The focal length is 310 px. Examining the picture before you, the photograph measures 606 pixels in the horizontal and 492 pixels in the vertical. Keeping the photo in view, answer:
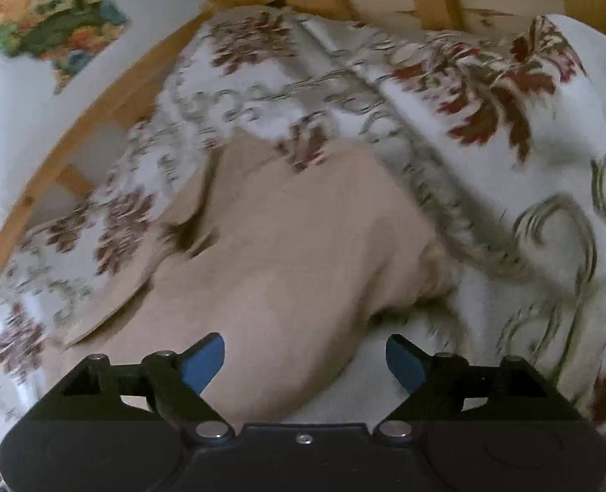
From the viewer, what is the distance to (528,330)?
13.0 cm

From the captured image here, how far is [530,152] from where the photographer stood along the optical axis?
0.132 m

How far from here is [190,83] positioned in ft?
1.529

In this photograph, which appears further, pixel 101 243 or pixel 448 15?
pixel 101 243

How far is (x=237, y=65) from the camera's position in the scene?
0.426 meters

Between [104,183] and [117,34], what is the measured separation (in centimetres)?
36.1

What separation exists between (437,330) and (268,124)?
0.314 metres

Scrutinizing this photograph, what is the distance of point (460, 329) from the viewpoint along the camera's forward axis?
15.8cm

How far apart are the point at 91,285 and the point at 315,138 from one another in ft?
1.395

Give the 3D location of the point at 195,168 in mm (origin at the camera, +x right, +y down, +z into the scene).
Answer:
(-161, -117, 441)

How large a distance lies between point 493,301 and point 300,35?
469 mm

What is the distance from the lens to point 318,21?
1.280 ft

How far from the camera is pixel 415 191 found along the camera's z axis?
0.204 metres

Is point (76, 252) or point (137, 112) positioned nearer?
point (76, 252)

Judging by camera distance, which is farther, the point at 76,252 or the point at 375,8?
the point at 76,252

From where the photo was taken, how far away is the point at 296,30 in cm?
42.5

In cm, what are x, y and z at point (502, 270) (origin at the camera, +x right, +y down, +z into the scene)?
(11.3, 1.2, 15.1)
